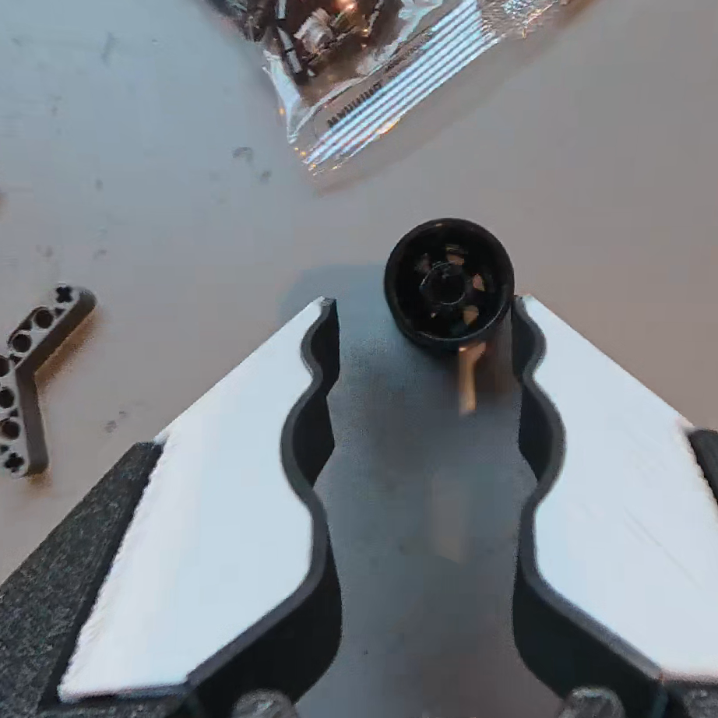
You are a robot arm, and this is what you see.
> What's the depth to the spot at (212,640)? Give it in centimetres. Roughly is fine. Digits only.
7
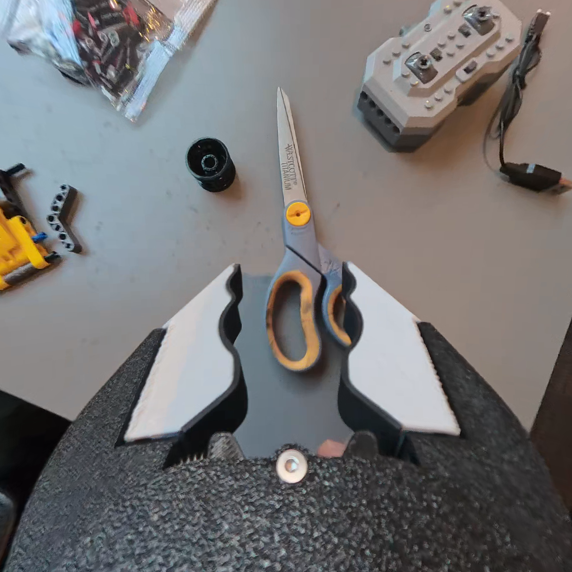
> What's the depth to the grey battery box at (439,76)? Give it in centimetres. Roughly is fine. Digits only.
17
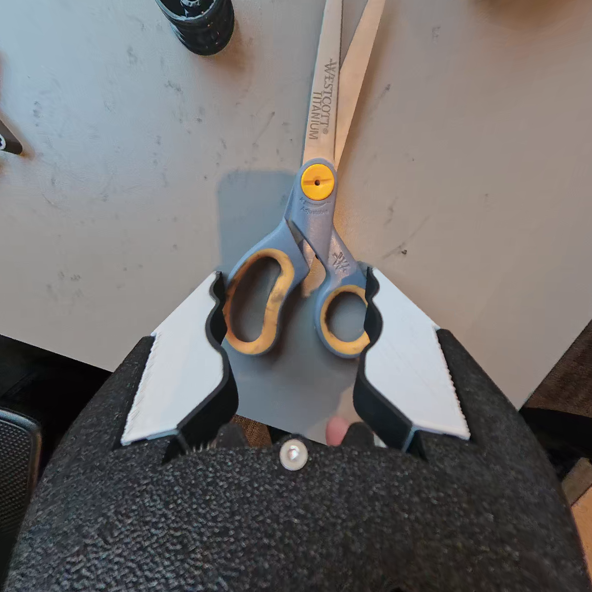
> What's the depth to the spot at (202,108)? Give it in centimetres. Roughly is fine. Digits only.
13
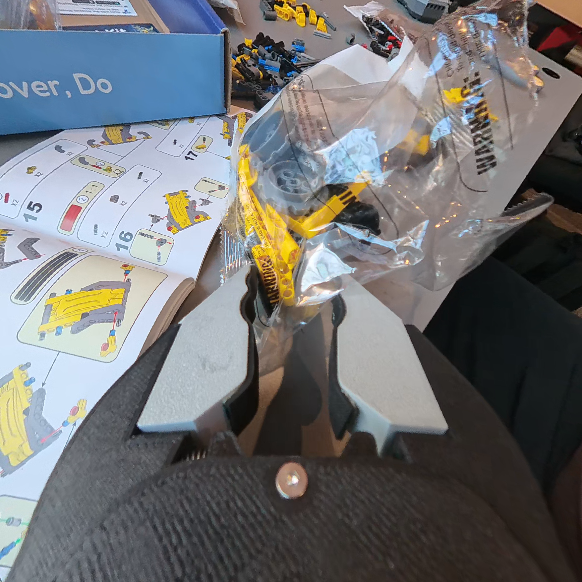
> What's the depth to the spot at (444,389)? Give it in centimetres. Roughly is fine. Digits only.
7
